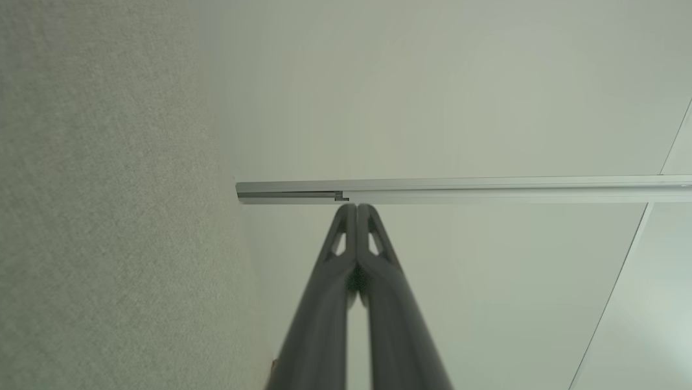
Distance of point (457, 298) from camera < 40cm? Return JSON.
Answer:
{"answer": false}
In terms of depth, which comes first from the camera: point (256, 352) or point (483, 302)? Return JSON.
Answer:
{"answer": "point (256, 352)"}
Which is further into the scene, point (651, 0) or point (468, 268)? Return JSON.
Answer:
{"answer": "point (468, 268)"}
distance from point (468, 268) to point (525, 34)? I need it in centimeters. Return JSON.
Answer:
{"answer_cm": 58.3}
